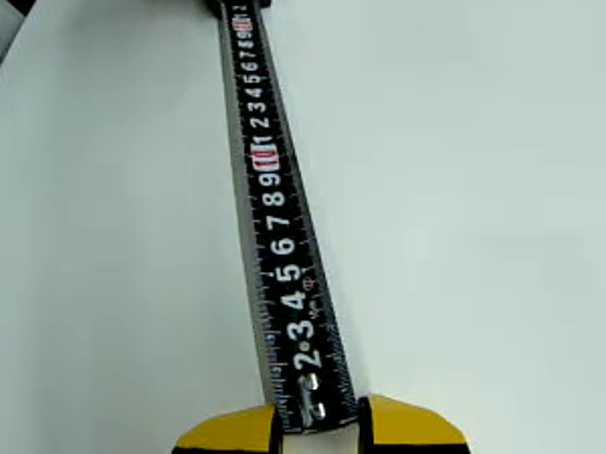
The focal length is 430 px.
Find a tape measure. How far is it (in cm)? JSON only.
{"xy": [297, 333], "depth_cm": 12.6}
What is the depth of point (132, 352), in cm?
13.6
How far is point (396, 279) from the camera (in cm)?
14.6
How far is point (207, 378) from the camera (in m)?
0.130
